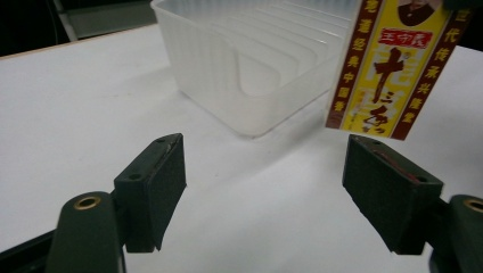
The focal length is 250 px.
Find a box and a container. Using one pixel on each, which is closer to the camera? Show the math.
Box: pixel (408, 32), depth: about 14.6 cm
Container: pixel (255, 49), depth: about 34.9 cm
Comparison: 14.6 < 34.9
Closer: box
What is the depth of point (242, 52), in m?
0.336
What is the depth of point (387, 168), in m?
0.075
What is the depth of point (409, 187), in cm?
6.6
